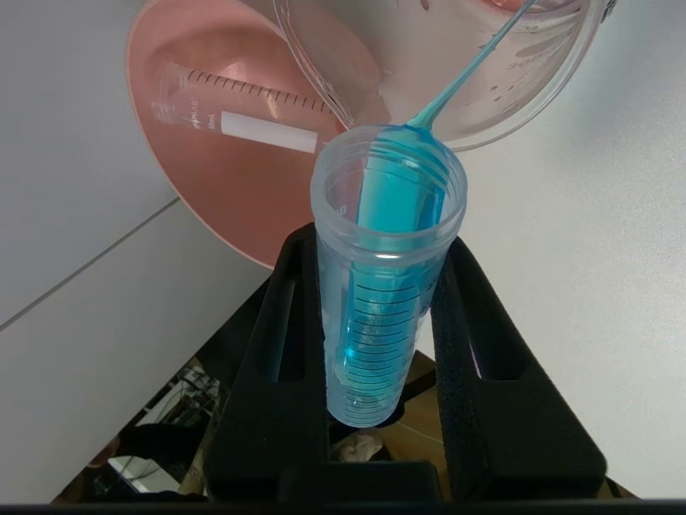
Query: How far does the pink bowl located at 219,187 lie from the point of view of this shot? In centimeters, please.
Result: about 28.6 cm
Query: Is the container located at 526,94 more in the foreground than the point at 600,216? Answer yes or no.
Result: yes
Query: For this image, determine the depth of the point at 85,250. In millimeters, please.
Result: about 370 mm
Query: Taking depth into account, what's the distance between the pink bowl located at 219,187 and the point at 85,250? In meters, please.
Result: about 0.162 m
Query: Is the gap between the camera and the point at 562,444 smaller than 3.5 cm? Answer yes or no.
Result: no
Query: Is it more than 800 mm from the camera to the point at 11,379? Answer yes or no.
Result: no
